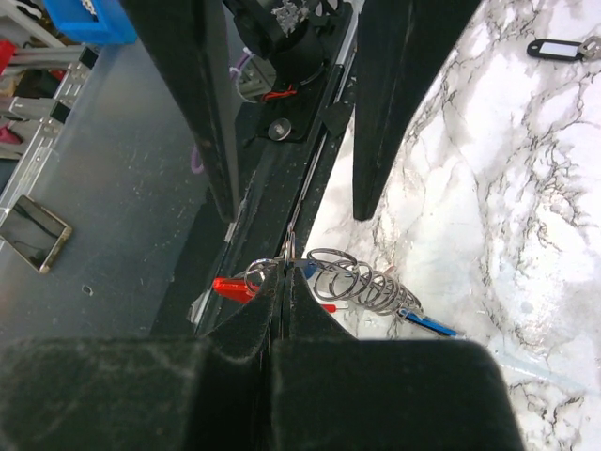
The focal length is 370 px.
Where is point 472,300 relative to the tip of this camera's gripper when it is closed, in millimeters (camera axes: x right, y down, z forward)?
(147, 41, 155)

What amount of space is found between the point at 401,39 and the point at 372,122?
0.081ft

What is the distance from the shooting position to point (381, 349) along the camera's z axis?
34 mm

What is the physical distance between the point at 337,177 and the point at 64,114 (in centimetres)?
55.2

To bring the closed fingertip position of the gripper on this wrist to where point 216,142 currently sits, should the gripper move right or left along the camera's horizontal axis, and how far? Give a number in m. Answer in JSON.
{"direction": "left", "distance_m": 0.018}

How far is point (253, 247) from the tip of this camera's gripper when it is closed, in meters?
0.264

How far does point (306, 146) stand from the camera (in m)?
0.425

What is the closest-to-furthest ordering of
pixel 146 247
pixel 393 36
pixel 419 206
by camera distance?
1. pixel 393 36
2. pixel 419 206
3. pixel 146 247

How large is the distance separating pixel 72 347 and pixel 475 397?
0.037 m

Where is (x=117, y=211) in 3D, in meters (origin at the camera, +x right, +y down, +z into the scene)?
(-0.261, -0.022, 0.517)

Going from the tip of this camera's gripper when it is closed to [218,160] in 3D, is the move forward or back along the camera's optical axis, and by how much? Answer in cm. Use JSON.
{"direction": "back", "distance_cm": 4.1}

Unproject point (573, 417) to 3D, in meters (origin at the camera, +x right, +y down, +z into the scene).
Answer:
(0.189, 0.133, 0.255)

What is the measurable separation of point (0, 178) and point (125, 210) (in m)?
0.525

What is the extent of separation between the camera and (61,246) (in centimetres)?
54.1

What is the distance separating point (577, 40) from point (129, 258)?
544mm

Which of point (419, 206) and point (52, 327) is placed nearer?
point (419, 206)

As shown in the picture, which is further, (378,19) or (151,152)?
(151,152)

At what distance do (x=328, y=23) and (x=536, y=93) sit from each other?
26.1cm

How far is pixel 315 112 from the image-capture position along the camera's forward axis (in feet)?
1.420

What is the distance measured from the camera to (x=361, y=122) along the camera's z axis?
4.65 inches

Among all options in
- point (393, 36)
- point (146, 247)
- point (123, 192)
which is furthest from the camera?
point (123, 192)

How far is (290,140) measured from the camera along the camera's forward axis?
1.421 ft

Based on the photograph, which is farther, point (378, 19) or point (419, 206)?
point (419, 206)

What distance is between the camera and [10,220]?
607 mm

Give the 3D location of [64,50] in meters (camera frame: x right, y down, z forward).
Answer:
(-0.454, -0.337, 0.693)

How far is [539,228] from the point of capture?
0.301 metres

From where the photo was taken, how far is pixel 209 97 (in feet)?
0.309
